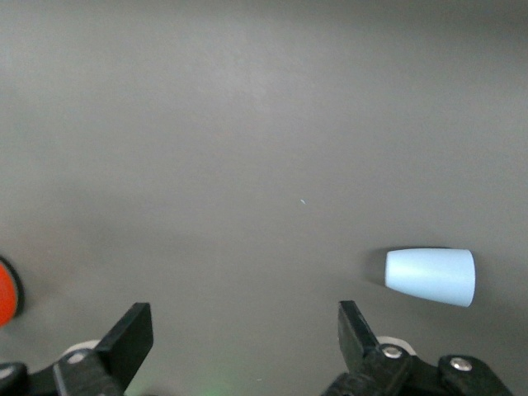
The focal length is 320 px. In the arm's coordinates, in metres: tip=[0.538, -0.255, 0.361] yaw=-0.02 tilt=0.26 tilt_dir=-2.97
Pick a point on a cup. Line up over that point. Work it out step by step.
Cup: pixel (431, 275)
Going straight down, the gripper lands at: (317, 209)
Gap right in the picture ≈ 0.160 m
Gap up in the picture ≈ -0.077 m
Picture right, in the arm's axes = (cos(yaw), sin(yaw)) = (cos(-0.02), sin(-0.02)) = (1.000, -0.020)
Picture up, in the arm's axes = (-sin(yaw), cos(yaw)) = (0.020, 1.000)
Move = gap right × picture right + gap up × picture up = 0.160 × (1.000, -0.020) + (-0.077) × (0.020, 1.000) = (0.158, -0.080) m
Goal = tip + move = (0.538, -0.255) + (0.158, -0.080) = (0.696, -0.335) m
Distance to move = √(0.158² + (-0.080)²) = 0.177 m
Lined up to begin with (within 0.02 m)? 0.177 ≥ 0.02, so no
